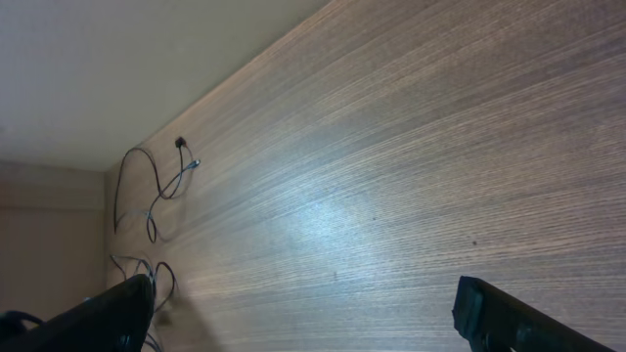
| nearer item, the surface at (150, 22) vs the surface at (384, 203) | the surface at (384, 203) |
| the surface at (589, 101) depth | 26.7 cm |
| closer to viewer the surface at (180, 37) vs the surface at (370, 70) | the surface at (370, 70) |
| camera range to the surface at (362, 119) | 40.1 cm |
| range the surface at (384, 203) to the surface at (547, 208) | 15.3 cm |
